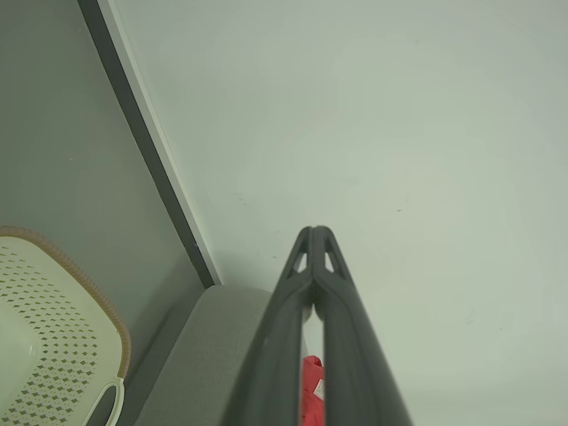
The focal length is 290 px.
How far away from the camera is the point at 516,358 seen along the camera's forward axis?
871 millimetres

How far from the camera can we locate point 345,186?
66.4 cm

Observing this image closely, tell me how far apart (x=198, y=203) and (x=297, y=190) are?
10.18 inches

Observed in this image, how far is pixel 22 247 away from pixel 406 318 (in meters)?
0.92

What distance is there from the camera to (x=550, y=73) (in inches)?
19.02

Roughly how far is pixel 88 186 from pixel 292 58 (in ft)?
1.50

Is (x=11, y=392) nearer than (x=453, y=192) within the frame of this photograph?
Yes

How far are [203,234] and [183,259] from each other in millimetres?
106

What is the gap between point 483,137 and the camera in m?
0.56

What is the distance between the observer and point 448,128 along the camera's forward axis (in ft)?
1.85

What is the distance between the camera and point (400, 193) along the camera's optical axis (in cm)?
65.6

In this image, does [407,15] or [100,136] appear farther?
[100,136]

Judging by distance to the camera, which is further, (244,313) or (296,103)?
(244,313)

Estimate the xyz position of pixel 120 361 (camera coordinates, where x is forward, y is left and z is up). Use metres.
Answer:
(0.469, 0.262, -0.241)

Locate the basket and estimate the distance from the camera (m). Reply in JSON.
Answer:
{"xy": [21, 331], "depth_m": 0.453}

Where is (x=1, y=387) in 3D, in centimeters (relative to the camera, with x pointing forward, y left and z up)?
(42.7, 42.3, -25.9)

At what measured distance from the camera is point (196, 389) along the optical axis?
55.9cm

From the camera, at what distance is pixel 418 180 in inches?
24.90
